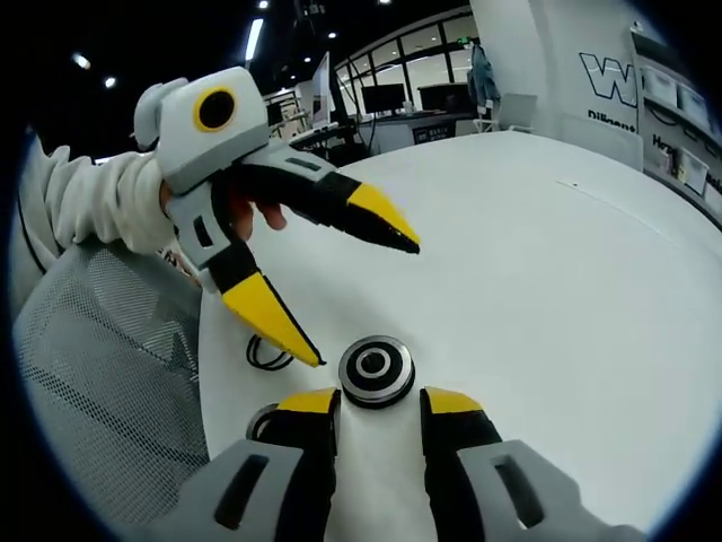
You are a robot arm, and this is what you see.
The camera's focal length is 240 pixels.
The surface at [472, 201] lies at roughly 11.3 in from the camera.
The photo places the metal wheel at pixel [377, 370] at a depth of 4.8 in.
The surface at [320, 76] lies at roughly 22.9 in from the camera.
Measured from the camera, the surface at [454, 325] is 6.1 in away.
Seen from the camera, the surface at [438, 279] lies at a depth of 7.6 in.
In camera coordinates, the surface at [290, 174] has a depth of 5.0 in.
